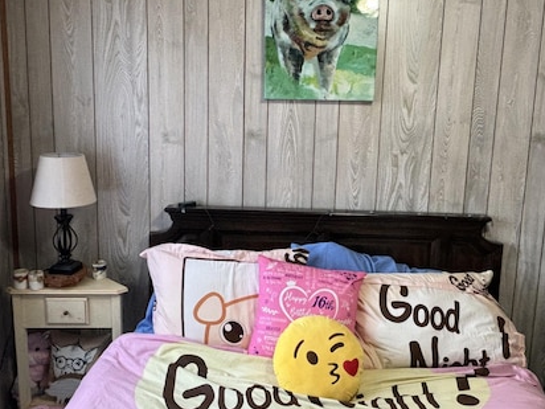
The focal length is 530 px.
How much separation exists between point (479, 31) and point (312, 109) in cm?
79

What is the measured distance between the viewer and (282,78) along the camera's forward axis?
7.51ft

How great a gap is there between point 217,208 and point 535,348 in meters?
1.62

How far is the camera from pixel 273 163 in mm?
2386

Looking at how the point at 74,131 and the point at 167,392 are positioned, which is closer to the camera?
the point at 167,392

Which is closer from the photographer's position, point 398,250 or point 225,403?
point 225,403

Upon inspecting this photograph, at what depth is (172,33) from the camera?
230 centimetres

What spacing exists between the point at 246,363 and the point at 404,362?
56cm

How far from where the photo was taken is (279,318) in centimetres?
192

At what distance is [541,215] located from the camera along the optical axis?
7.74 feet

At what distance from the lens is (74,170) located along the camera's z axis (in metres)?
2.19

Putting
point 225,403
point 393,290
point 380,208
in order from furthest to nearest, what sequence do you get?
point 380,208
point 393,290
point 225,403

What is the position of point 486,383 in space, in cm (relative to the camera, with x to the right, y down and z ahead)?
(72, 60, 180)

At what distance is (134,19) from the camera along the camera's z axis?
7.54ft

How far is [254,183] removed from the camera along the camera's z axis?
7.90 feet

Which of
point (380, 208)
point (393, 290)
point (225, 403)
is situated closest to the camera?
point (225, 403)

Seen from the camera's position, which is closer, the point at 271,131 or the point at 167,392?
the point at 167,392

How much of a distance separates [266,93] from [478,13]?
969 mm

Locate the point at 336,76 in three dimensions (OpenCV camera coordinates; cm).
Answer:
(28, -56, 227)

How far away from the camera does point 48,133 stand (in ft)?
7.91

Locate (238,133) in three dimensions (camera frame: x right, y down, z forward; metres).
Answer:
(-0.15, -0.32, 2.37)

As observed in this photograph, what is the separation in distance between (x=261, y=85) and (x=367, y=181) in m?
0.64

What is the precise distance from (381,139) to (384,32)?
462 millimetres
